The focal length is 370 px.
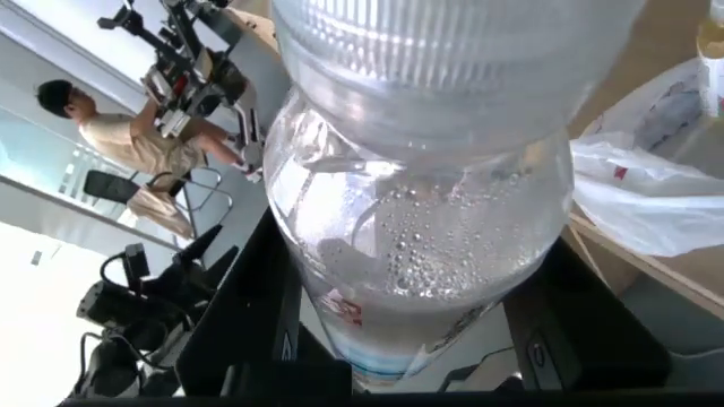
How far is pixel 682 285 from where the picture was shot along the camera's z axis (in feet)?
1.380

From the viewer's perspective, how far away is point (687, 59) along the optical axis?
0.528 m

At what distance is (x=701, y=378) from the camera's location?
809 millimetres

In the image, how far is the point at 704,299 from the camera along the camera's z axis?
0.405 meters
